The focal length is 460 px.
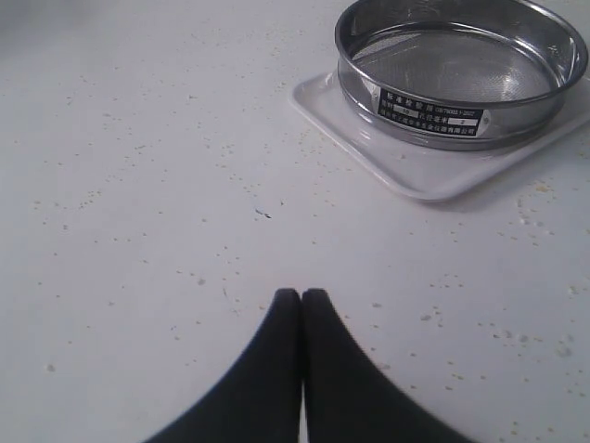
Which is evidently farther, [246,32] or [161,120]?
[246,32]

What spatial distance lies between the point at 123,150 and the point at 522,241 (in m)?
0.30

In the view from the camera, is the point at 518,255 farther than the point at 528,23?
No

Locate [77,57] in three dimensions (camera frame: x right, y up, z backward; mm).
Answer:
(-234, 177, -488)

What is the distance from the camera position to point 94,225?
31.5 centimetres

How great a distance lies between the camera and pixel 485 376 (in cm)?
23.2

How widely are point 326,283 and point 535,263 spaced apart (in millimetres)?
129

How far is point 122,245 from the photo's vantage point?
0.987 feet

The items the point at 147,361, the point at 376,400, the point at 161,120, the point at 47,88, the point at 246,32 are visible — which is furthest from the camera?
the point at 246,32

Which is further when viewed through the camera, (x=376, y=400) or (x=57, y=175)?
(x=57, y=175)

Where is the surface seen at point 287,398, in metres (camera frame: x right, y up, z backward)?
(-0.001, -0.027, -0.072)

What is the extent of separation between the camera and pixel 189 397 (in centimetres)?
22.8

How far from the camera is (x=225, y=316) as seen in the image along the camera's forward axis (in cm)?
26.0

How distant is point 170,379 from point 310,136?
22.3 cm

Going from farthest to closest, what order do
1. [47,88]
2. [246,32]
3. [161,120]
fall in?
[246,32] → [47,88] → [161,120]

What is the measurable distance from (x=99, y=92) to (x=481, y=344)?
393 mm

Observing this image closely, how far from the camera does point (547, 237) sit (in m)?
0.30

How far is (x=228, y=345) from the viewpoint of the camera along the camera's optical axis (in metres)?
0.25

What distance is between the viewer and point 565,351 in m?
0.24

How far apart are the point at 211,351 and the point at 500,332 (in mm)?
154

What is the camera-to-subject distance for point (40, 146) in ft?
1.25

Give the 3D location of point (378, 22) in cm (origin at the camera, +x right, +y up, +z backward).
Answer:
(8.3, 19.5, -44.4)

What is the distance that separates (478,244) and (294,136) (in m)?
0.17
